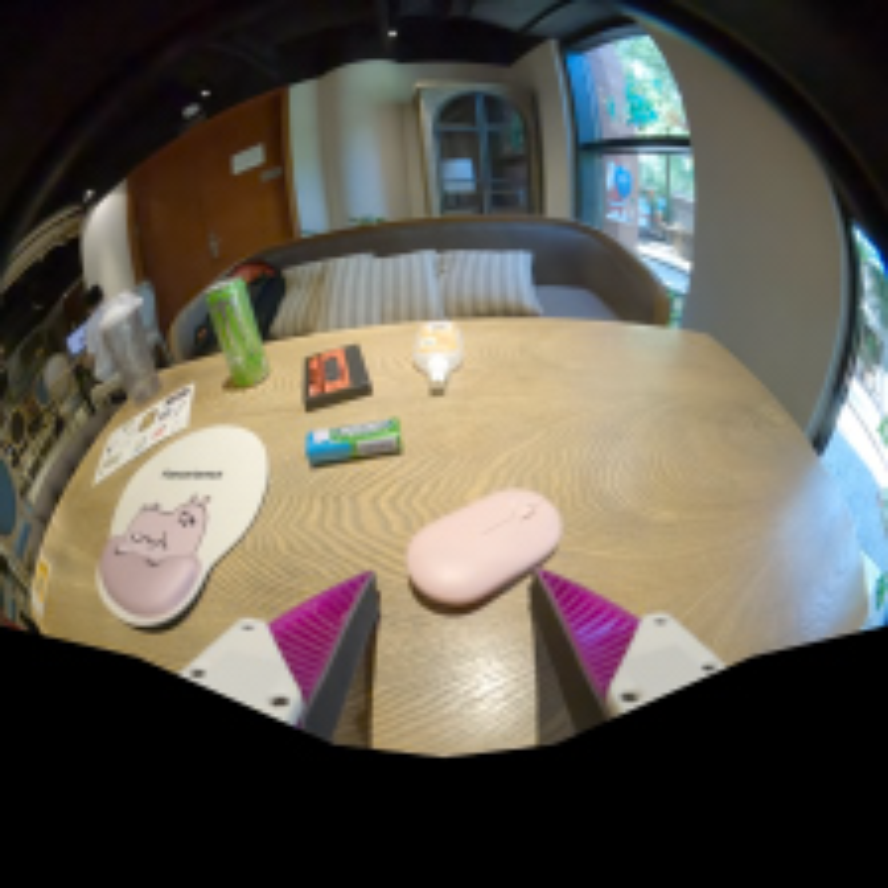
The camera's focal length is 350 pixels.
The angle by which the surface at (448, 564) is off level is 5°.
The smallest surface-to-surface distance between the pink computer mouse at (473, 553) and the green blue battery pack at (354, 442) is 9.1 cm.
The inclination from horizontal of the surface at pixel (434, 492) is 0°.
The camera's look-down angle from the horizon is 41°.
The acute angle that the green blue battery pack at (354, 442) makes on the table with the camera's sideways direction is 8°.
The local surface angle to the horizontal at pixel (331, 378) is 1°.
